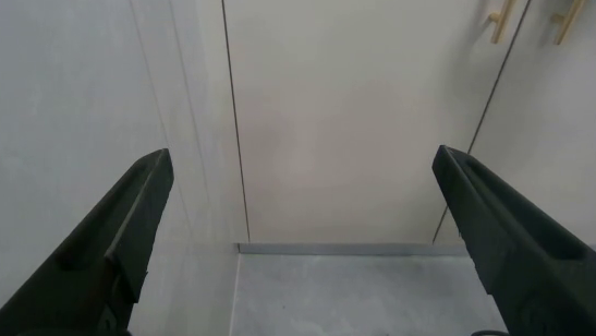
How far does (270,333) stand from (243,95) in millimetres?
493

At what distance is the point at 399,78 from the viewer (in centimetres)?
51.4

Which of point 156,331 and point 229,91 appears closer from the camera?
point 156,331

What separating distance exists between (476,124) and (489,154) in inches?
2.75

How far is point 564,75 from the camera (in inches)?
20.16

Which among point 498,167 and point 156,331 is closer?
point 156,331

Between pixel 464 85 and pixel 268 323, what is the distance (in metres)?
0.583

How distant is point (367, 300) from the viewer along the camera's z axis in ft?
2.577

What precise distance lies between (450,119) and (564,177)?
0.851 feet

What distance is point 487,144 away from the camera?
0.587 meters

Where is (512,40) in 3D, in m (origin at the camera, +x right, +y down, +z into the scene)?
(0.282, -0.167, 0.478)

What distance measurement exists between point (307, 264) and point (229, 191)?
11.48 inches

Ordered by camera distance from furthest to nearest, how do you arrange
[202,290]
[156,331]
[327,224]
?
[327,224] > [202,290] > [156,331]

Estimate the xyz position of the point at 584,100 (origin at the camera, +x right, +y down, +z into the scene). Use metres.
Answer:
(0.423, -0.099, 0.540)

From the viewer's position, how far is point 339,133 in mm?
582

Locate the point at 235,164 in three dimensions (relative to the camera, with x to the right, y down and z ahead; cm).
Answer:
(-11.2, -0.7, 62.5)

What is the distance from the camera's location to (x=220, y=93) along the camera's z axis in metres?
0.536

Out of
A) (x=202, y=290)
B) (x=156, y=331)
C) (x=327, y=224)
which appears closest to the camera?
(x=156, y=331)

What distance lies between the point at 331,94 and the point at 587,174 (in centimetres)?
47.8

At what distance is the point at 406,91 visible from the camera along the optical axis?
1.730 feet

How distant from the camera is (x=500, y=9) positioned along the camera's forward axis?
0.457 meters

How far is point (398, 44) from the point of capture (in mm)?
480

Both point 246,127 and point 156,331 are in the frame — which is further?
point 246,127
